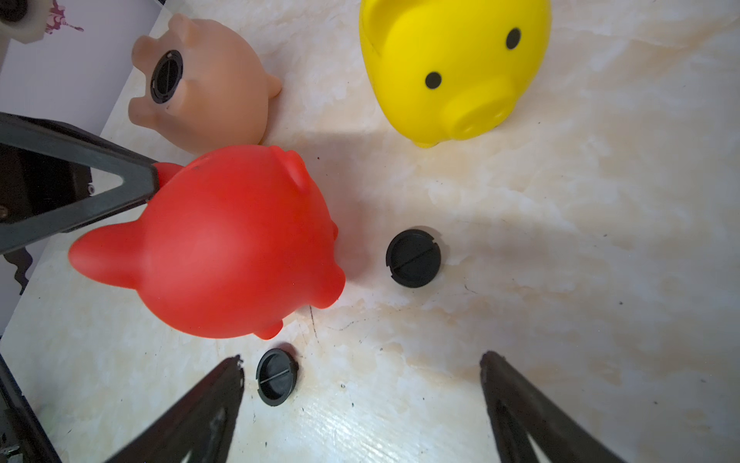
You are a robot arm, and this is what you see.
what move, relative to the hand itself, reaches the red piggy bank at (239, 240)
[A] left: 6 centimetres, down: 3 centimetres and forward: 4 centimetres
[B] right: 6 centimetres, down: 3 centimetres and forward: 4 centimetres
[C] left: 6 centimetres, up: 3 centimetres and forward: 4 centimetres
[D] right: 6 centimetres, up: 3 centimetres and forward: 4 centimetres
[C] left: 6 centimetres, up: 3 centimetres and forward: 4 centimetres
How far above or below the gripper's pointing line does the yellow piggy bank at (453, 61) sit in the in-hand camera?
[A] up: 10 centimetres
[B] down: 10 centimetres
[A] up: 10 centimetres
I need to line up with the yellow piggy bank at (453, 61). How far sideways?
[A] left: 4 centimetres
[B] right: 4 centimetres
[B] right: 4 centimetres
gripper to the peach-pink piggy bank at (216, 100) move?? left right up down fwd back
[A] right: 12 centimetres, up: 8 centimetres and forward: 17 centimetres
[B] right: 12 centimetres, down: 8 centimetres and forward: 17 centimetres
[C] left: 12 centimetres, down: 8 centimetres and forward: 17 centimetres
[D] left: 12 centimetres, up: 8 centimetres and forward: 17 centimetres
[D] left: 12 centimetres, up: 8 centimetres and forward: 17 centimetres
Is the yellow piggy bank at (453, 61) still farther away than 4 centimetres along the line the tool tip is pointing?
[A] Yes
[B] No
[A] Yes
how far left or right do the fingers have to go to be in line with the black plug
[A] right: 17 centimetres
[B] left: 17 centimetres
[B] left: 17 centimetres
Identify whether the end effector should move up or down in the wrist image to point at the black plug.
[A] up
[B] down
[A] up
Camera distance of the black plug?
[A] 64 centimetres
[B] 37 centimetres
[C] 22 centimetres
[C] 22 centimetres
